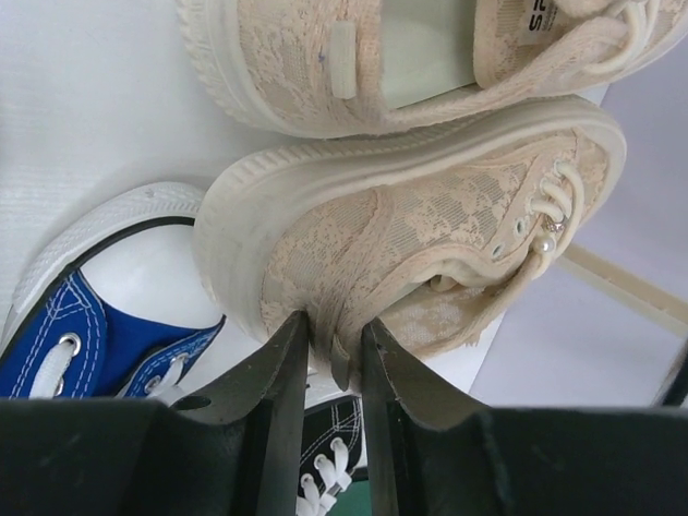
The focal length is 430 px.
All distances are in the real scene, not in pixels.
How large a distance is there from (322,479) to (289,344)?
22.8 centimetres

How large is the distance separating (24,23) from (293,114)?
0.10 metres

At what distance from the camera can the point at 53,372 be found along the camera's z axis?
0.16 meters

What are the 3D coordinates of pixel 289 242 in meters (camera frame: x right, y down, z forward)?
(-0.018, -0.005, 0.139)

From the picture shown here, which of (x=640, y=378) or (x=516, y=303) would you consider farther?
(x=516, y=303)

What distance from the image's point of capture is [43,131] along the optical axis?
6.53 inches

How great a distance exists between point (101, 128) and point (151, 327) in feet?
0.28

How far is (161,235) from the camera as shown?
0.17 m

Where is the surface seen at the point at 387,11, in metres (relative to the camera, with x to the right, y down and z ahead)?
(0.021, -0.120, 0.206)

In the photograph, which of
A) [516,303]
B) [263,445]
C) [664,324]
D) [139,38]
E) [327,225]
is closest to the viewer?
[263,445]

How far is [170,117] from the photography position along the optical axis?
0.611 ft

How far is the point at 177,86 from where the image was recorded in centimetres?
18.2

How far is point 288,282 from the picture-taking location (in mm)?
140

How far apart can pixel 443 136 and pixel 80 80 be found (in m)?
0.14

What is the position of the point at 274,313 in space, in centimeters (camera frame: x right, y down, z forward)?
(-2.4, 1.9, 14.6)

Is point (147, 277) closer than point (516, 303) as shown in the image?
Yes

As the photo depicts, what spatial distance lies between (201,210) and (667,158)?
309mm

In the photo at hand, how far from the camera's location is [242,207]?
153 millimetres

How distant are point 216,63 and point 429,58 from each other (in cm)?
13.4

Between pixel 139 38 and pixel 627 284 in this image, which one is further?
pixel 627 284

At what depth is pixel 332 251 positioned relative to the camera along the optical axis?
0.14 metres

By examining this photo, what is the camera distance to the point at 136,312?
17.9 cm

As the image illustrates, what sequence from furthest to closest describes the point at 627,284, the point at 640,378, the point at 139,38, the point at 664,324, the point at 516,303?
the point at 516,303, the point at 640,378, the point at 627,284, the point at 664,324, the point at 139,38
